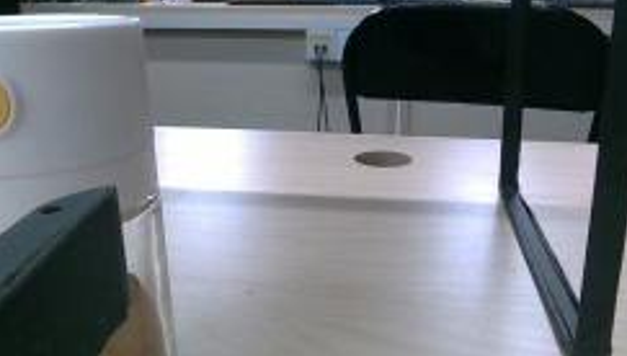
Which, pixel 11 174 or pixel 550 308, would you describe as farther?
pixel 550 308

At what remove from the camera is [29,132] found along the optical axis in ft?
0.420

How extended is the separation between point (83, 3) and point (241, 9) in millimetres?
512

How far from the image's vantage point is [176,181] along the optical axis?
1.398ft

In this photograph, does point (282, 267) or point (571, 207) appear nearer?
point (282, 267)

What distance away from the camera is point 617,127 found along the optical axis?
182 millimetres

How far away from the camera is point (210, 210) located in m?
0.372

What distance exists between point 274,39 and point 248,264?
1348 millimetres

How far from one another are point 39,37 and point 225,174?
0.320 m

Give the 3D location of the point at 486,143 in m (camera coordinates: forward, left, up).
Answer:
(0.525, -0.164, 0.033)

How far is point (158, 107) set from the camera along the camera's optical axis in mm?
1693

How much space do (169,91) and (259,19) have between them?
0.353 meters

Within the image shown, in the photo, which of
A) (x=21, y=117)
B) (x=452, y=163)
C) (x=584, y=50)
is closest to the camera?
(x=21, y=117)

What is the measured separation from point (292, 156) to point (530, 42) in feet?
1.716

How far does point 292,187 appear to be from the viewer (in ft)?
1.360

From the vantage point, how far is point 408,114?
153.0cm

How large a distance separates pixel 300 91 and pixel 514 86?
1257 mm

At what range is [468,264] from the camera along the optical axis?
0.293 m

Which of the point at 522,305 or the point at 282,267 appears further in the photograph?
the point at 282,267

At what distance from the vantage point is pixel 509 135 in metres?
0.381

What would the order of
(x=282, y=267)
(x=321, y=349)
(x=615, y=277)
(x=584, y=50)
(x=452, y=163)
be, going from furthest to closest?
(x=584, y=50), (x=452, y=163), (x=282, y=267), (x=321, y=349), (x=615, y=277)

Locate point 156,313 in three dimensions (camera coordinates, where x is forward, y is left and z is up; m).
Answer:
(0.171, 0.047, -0.041)

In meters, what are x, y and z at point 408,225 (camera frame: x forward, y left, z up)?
(0.343, -0.059, -0.029)
